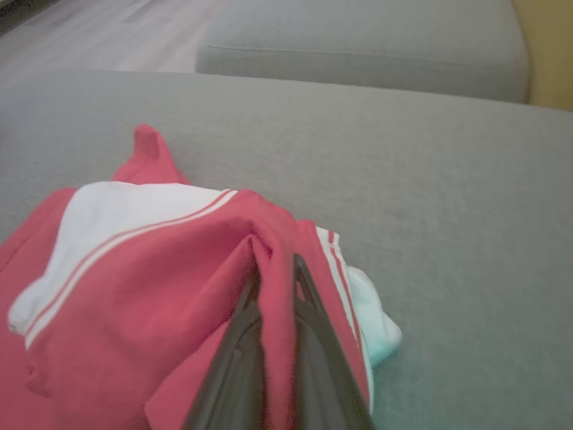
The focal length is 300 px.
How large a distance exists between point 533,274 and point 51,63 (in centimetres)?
185.4

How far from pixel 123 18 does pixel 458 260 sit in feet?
6.73

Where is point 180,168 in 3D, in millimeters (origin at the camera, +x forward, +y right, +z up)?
(264, -94, 40)

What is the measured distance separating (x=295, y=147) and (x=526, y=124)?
216 mm

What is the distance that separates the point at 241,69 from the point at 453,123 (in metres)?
0.37

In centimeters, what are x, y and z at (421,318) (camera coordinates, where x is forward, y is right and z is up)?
(17.0, 7.8, -6.0)

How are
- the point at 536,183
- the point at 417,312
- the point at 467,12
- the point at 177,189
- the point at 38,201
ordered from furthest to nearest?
the point at 467,12 > the point at 38,201 > the point at 536,183 > the point at 177,189 > the point at 417,312

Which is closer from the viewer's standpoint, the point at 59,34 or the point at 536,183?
the point at 536,183

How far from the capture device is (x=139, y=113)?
13.12 inches

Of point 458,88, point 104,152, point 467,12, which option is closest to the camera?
point 104,152

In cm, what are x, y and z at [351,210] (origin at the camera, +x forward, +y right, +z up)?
(22.1, 4.7, 0.3)

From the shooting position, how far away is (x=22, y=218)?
24.7 centimetres

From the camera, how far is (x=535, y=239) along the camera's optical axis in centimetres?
19.8

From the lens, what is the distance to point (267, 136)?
0.29 m

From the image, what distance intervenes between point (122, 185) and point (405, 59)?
0.44 meters

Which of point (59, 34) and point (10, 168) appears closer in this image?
point (10, 168)

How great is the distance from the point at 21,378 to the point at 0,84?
173.9 cm

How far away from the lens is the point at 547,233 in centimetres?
20.0

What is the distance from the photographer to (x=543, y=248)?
19.3 centimetres

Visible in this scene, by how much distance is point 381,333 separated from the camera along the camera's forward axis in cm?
14.6

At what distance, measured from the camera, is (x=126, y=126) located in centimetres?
31.8

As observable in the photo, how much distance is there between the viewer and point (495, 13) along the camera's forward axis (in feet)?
1.66

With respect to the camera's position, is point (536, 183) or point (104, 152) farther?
point (104, 152)
